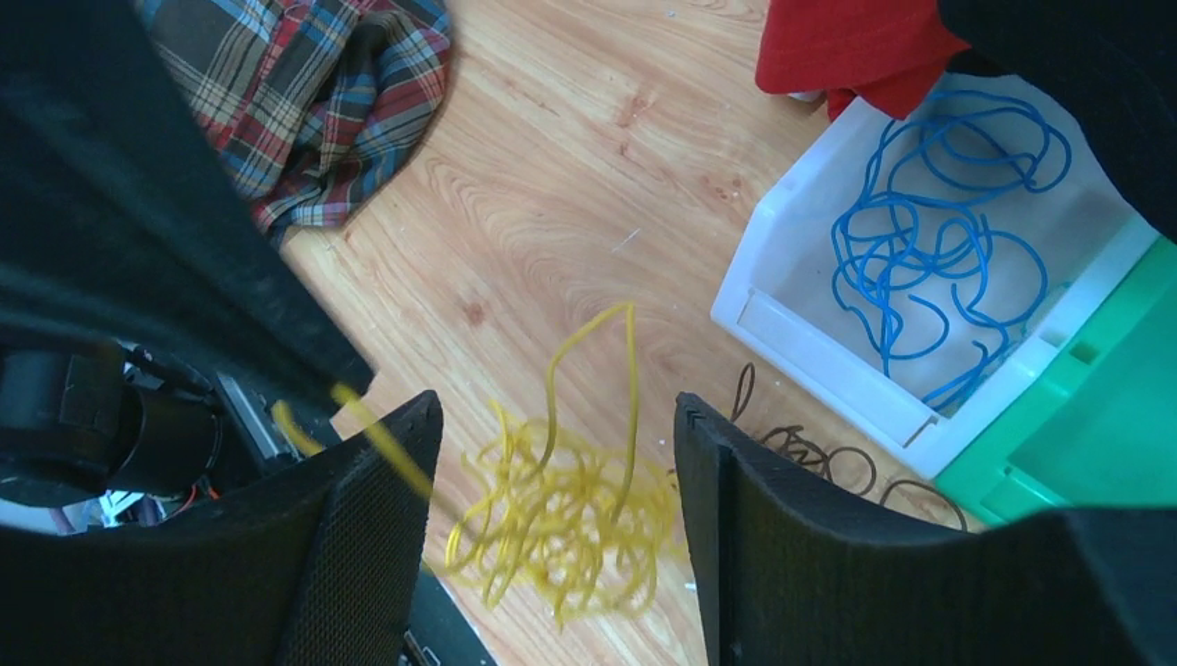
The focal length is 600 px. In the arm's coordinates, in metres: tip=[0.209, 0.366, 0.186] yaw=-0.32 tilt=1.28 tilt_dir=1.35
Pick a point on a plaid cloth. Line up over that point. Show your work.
Plaid cloth: at (308, 77)
Where the gripper would land: (671, 494)
Error right in the image ≈ -0.213 m
Error up in the image ≈ 0.264 m
Image right, in the arm's axes = (cos(yaw), sin(yaw)) = (cos(-0.32), sin(-0.32)) = (0.949, -0.315)
Image up, in the arm's axes = (-sin(yaw), cos(yaw)) = (0.315, 0.949)
Move = error right × image right + error up × image up = -0.213 × (0.949, -0.315) + 0.264 × (0.315, 0.949) = (-0.119, 0.318) m
Goal = tip + move = (0.209, 0.366) + (-0.119, 0.318) = (0.090, 0.684) m
Distance to move = √((-0.119)² + 0.318²) = 0.340 m
Lined up to begin with (within 0.02 m)? 0.340 ≥ 0.02, so no
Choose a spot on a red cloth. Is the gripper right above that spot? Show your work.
Red cloth: at (868, 49)
Where the gripper would land: (671, 494)
Error right in the image ≈ 0.097 m
Error up in the image ≈ 0.127 m
Image right, in the arm's axes = (cos(yaw), sin(yaw)) = (cos(-0.32), sin(-0.32)) = (0.949, -0.315)
Image up, in the arm's axes = (-sin(yaw), cos(yaw)) = (0.315, 0.949)
Move = error right × image right + error up × image up = 0.097 × (0.949, -0.315) + 0.127 × (0.315, 0.949) = (0.132, 0.090) m
Goal = tip + move = (0.209, 0.366) + (0.132, 0.090) = (0.341, 0.456) m
Distance to move = √(0.132² + 0.090²) = 0.160 m
Lined up (within 0.02 m)? 0.160 ≥ 0.02, so no
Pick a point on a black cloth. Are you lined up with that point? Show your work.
Black cloth: at (1088, 49)
Where the gripper would land: (671, 494)
Error right in the image ≈ 0.133 m
Error up in the image ≈ 0.077 m
Image right, in the arm's axes = (cos(yaw), sin(yaw)) = (cos(-0.32), sin(-0.32)) = (0.949, -0.315)
Image up, in the arm's axes = (-sin(yaw), cos(yaw)) = (0.315, 0.949)
Move = error right × image right + error up × image up = 0.133 × (0.949, -0.315) + 0.077 × (0.315, 0.949) = (0.150, 0.031) m
Goal = tip + move = (0.209, 0.366) + (0.150, 0.031) = (0.359, 0.397) m
Distance to move = √(0.150² + 0.031²) = 0.153 m
Lined up (within 0.02 m)? 0.153 ≥ 0.02, so no
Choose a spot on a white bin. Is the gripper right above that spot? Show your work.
White bin: at (1084, 229)
Where the gripper would land: (671, 494)
Error right in the image ≈ 0.205 m
Error up in the image ≈ 0.113 m
Image right, in the arm's axes = (cos(yaw), sin(yaw)) = (cos(-0.32), sin(-0.32)) = (0.949, -0.315)
Image up, in the arm's axes = (-sin(yaw), cos(yaw)) = (0.315, 0.949)
Move = error right × image right + error up × image up = 0.205 × (0.949, -0.315) + 0.113 × (0.315, 0.949) = (0.230, 0.043) m
Goal = tip + move = (0.209, 0.366) + (0.230, 0.043) = (0.439, 0.409) m
Distance to move = √(0.230² + 0.043²) = 0.234 m
Lined up (within 0.02 m)? 0.234 ≥ 0.02, so no
